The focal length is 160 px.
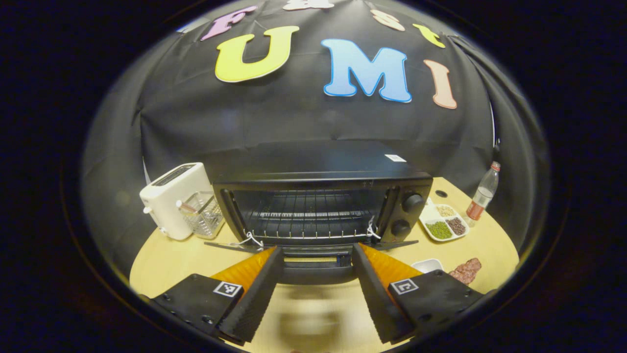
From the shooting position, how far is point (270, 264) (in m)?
0.11

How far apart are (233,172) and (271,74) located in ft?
1.38

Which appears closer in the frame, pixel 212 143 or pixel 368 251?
pixel 368 251

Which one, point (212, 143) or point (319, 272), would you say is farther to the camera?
point (212, 143)

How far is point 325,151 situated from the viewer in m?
0.32

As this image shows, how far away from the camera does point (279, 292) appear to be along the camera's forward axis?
0.665 ft

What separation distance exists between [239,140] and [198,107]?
251 millimetres

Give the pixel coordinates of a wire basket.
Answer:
(203, 214)

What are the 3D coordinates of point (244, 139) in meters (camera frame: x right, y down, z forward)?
(-0.250, -0.167, 0.505)

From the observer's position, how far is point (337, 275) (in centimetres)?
12.7

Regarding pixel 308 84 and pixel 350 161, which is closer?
pixel 350 161

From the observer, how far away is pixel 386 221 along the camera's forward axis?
0.817ft

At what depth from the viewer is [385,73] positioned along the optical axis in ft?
1.31

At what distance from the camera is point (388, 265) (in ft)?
0.30

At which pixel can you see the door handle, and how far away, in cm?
(316, 272), 12.9 cm

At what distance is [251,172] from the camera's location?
0.22 m

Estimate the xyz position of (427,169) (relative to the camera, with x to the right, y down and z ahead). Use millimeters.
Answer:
(529, -59, 589)

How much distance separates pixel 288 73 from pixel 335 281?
0.60 m

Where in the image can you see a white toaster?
(171, 199)

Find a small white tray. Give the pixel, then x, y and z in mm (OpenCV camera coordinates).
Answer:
(426, 265), at (230, 198, 209)

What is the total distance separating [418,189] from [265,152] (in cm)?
31.2

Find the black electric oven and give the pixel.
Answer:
[313, 196]

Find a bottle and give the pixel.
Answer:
(482,193)
